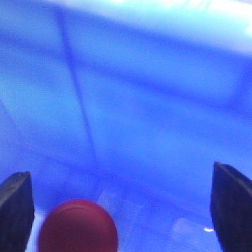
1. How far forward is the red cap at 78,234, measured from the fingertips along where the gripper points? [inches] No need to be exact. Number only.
1
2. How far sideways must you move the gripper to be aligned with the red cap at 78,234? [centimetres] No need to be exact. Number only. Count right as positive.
-2
